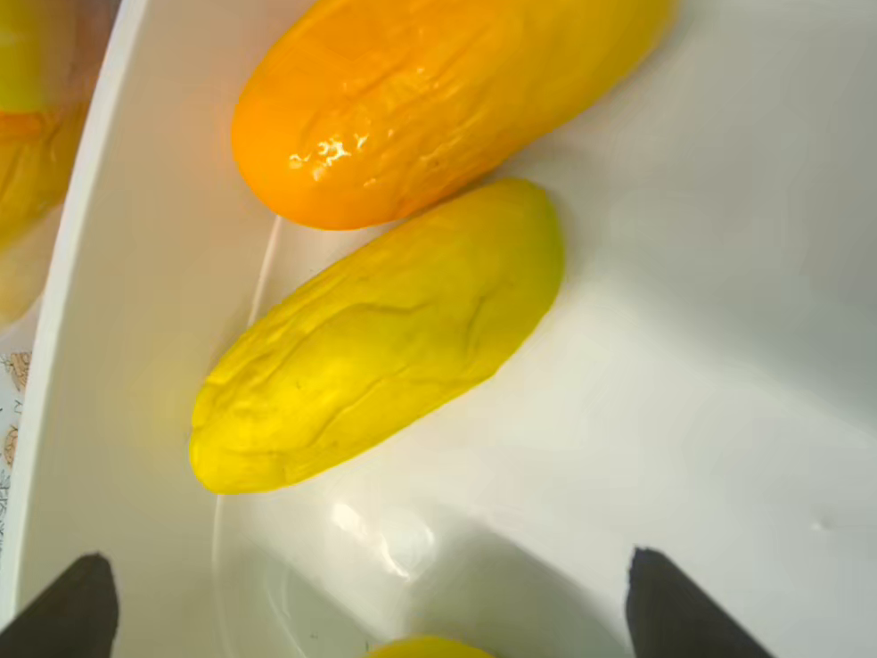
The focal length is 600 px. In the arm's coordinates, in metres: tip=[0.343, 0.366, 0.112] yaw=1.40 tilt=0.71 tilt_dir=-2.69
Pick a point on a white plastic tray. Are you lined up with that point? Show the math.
White plastic tray: pixel (861, 375)
Going straight down, the gripper lands at: (505, 458)
Gap right in the image ≈ 0.085 m
Gap up in the image ≈ 0.028 m
Image right, in the arm's axes = (cos(yaw), sin(yaw)) = (cos(1.40), sin(1.40)) = (0.170, 0.985)
Image up, in the arm's axes = (-sin(yaw), cos(yaw)) = (-0.985, 0.170)
Move = gap right * image right + gap up * image up = 0.085 * (0.170, 0.985) + 0.028 * (-0.985, 0.170) = (-0.013, 0.088) m
Goal = tip + move = (0.343, 0.366) + (-0.013, 0.088) = (0.330, 0.454) m
Distance to move = sqrt((-0.013)^2 + 0.088^2) = 0.089 m
Lined up (within 0.02 m)? 0.089 >= 0.02, so no
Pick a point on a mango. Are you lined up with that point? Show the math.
Mango: pixel (421, 312)
Going straight down, the gripper lands at: (505, 458)
Gap right in the image ≈ -0.010 m
Gap up in the image ≈ 0.040 m
Image right, in the arm's axes = (cos(yaw), sin(yaw)) = (cos(1.40), sin(1.40)) = (0.170, 0.985)
Image up, in the arm's axes = (-sin(yaw), cos(yaw)) = (-0.985, 0.170)
Move = gap right * image right + gap up * image up = -0.010 * (0.170, 0.985) + 0.040 * (-0.985, 0.170) = (-0.041, -0.003) m
Goal = tip + move = (0.343, 0.366) + (-0.041, -0.003) = (0.302, 0.363) m
Distance to move = sqrt((-0.041)^2 + (-0.003)^2) = 0.041 m
Lined up (within 0.02 m)? 0.041 >= 0.02, so no
